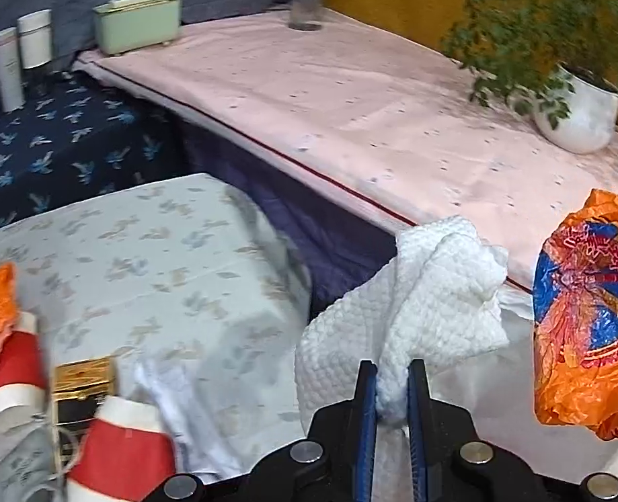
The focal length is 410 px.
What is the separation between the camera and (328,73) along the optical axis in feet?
2.43

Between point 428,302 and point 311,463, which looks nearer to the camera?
point 311,463

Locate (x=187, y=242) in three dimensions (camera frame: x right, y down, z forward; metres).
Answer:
(-0.128, -0.009, 0.423)

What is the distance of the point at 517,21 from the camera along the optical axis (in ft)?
1.59

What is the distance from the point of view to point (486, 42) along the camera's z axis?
0.60 m

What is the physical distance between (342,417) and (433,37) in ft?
3.66

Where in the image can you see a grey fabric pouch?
(27,489)

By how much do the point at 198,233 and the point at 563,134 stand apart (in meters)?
0.60

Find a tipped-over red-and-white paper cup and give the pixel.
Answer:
[15, 380]

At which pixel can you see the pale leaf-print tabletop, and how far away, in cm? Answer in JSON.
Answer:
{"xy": [134, 245], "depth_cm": 41.4}

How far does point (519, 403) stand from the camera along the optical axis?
16.18 inches

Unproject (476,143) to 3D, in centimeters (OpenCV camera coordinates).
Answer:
(25.0, -16.8, 58.0)

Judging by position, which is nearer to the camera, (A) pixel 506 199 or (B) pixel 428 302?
(B) pixel 428 302

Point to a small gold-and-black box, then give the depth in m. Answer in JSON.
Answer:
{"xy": [82, 387], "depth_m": 0.279}

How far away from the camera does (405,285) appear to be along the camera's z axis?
0.409 ft

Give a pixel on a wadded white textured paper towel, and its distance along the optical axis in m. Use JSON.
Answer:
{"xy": [424, 298], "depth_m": 0.120}

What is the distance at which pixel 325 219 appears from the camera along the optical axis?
0.73 metres

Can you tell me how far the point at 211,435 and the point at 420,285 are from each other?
0.22m

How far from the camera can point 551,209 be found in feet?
1.54

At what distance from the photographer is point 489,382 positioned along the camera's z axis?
0.43 meters

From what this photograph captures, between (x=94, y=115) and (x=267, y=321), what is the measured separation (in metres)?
0.63

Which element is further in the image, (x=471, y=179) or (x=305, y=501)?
(x=471, y=179)
